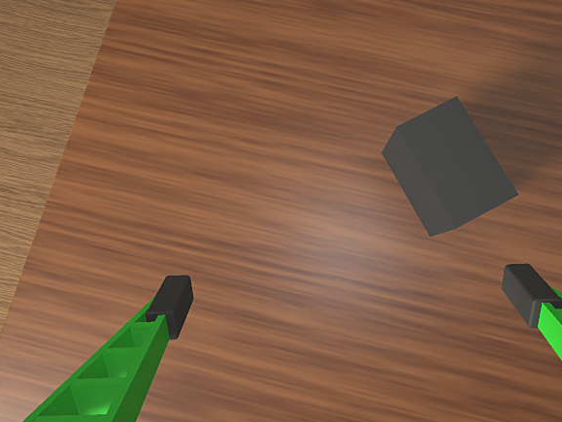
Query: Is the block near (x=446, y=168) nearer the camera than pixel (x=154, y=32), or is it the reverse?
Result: block near (x=446, y=168)
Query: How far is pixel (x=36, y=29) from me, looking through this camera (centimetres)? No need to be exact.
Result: 139
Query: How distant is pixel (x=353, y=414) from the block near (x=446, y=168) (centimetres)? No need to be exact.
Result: 16
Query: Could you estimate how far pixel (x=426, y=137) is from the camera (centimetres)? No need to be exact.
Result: 24
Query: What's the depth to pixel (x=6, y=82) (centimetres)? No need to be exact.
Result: 137
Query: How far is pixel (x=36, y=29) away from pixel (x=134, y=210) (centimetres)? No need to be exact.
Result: 139
